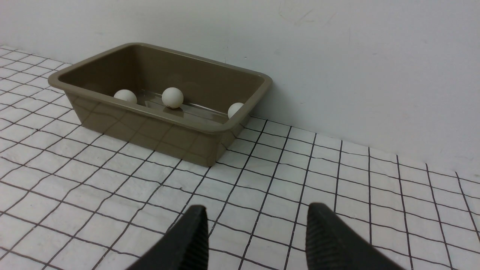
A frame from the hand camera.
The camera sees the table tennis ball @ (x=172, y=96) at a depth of twenty-five inches.
